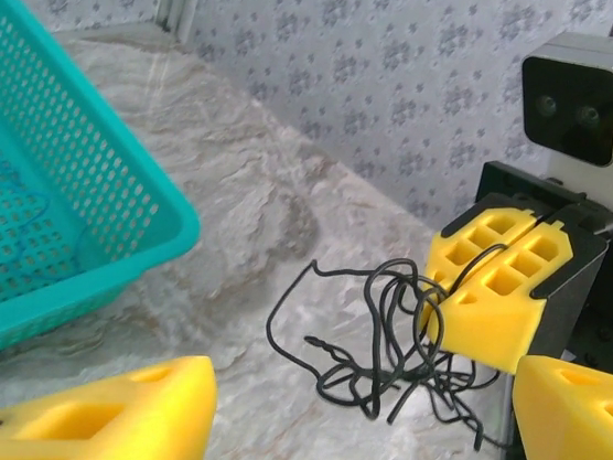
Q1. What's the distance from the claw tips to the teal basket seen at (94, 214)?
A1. I estimate 35.2 centimeters.

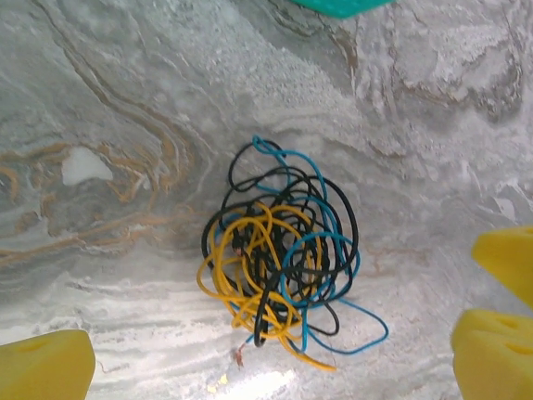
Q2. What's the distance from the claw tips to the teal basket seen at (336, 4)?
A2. I estimate 22.6 centimeters.

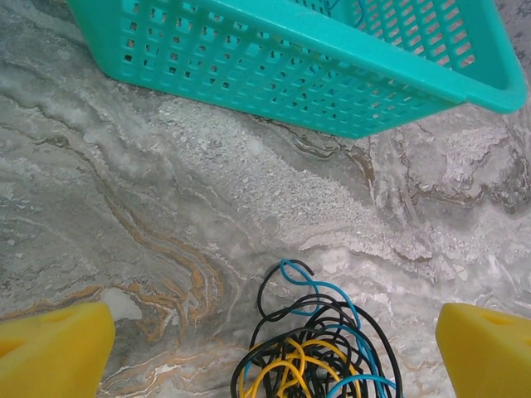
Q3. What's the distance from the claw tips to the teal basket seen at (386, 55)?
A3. I estimate 11.3 centimeters.

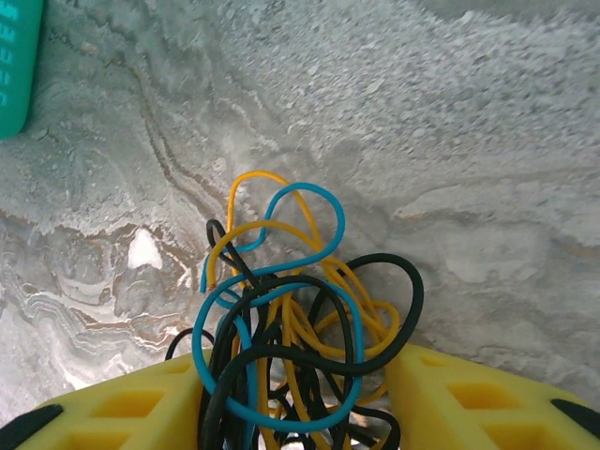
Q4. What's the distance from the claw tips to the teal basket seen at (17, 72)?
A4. I estimate 20.9 centimeters.

